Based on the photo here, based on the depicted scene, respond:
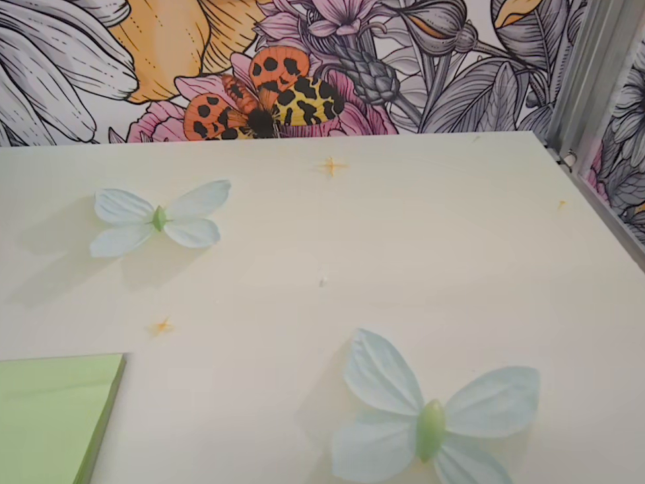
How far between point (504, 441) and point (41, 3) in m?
0.443

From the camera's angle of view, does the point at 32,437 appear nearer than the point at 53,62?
Yes

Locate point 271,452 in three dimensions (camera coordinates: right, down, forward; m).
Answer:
(-0.024, 0.094, 0.208)

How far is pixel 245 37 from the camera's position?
40.3 centimetres

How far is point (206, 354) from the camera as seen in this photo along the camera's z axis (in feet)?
0.826

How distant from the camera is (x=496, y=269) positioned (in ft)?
0.972

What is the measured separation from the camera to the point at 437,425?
8.42 inches

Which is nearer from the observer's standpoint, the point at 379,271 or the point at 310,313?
the point at 310,313

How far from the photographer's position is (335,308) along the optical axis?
10.83 inches

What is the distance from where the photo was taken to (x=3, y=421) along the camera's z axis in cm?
21.9

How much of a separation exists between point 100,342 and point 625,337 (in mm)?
308

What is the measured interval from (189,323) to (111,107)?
9.95 inches

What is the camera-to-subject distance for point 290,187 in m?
0.377

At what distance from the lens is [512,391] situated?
227 mm

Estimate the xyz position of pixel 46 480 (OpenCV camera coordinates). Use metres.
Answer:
(-0.119, 0.097, 0.194)

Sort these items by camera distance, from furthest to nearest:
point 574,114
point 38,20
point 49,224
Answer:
point 574,114 > point 38,20 > point 49,224

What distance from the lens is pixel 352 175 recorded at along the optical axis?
386 millimetres

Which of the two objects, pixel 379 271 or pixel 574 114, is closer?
pixel 379 271

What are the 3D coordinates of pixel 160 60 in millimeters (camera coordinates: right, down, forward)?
(-140, -146, 410)

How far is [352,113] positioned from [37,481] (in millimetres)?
370

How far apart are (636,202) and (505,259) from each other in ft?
0.615

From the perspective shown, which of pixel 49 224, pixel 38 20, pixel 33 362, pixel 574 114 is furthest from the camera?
pixel 574 114

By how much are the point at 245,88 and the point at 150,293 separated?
21.9 cm
